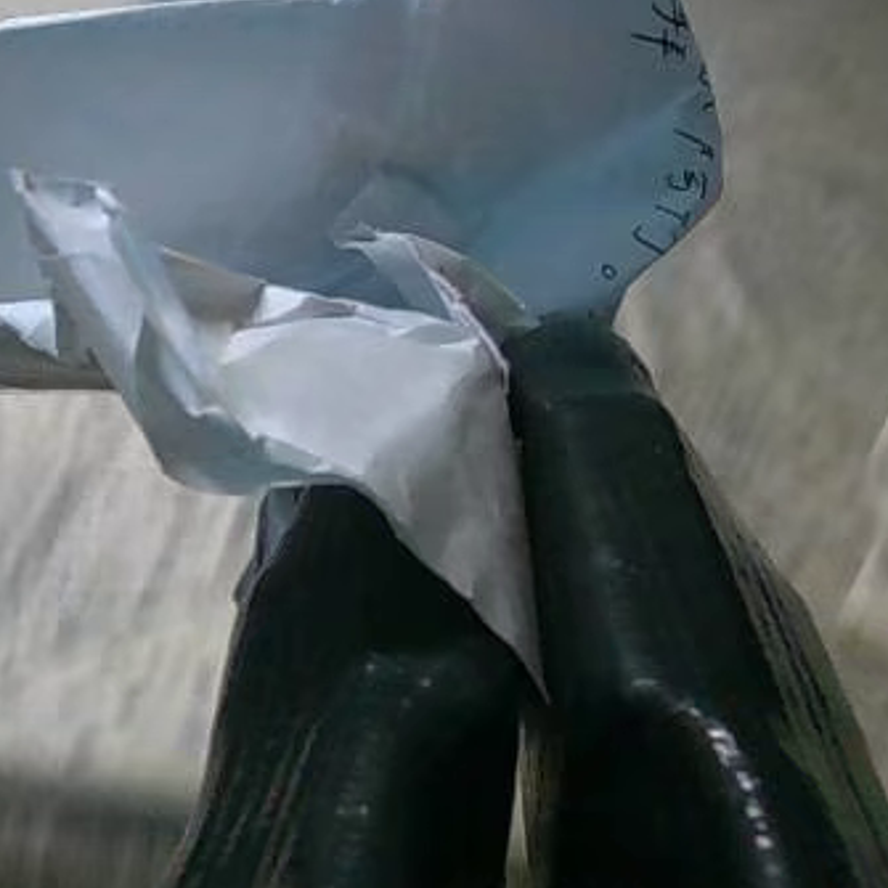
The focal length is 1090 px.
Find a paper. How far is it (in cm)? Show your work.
Position in the image: (348, 75)
Edges: (6, 23), (646, 266)
Apparent span = √((646 - 6)² + (266 - 23)²) = 685 px
True span ≈ 6.6 cm
Distance = focal length · true span / apparent span = 1090 · 6.6 / 685 = 10.5 cm
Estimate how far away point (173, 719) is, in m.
0.292
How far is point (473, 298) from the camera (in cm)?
9.7
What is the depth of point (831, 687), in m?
0.062
